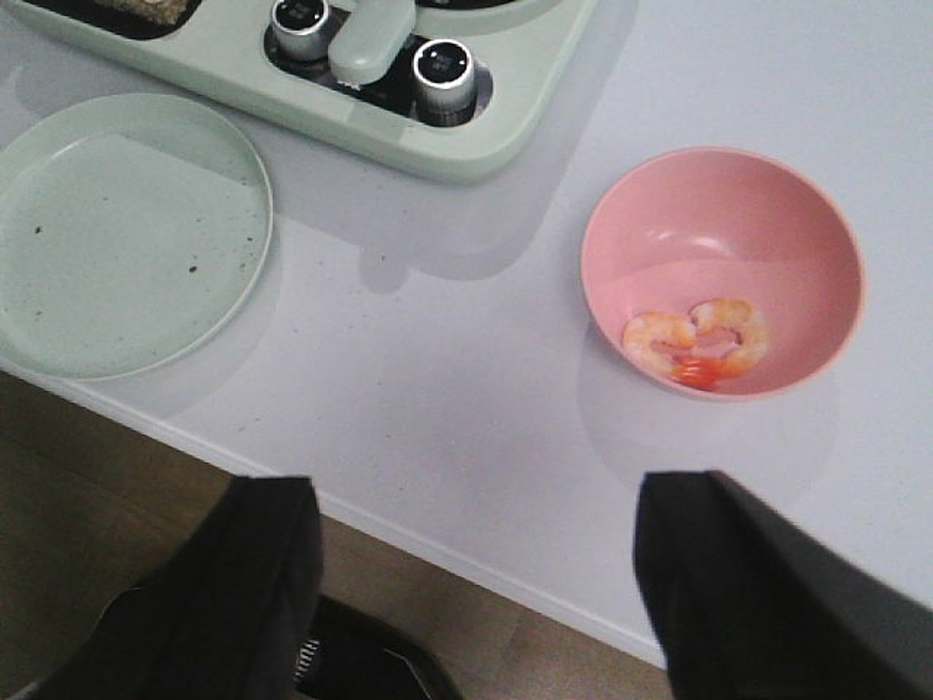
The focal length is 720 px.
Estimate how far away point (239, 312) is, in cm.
41.4
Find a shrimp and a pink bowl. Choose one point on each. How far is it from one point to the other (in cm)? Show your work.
Shrimp: at (656, 331), depth: about 38.3 cm
Pink bowl: at (704, 225), depth: about 40.0 cm
Gap in the image plane: about 6.7 cm
Depth gap = 40.0 - 38.3 = 1.7 cm
Straight-line distance = sqrt(gap in the image plane^2 + depth gap^2) = sqrt(6.7^2 + 1.7^2) = 6.9 cm
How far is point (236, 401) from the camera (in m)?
0.396
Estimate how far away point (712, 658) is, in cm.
8.2
